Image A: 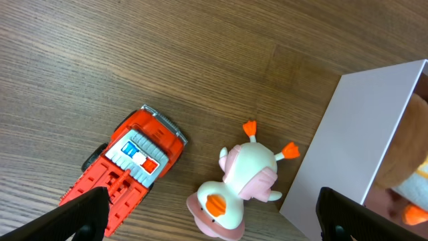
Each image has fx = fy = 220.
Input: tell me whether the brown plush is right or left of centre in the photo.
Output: Right.
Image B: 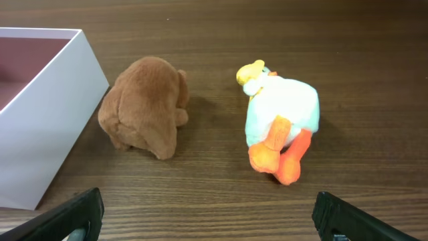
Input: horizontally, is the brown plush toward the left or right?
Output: Left.
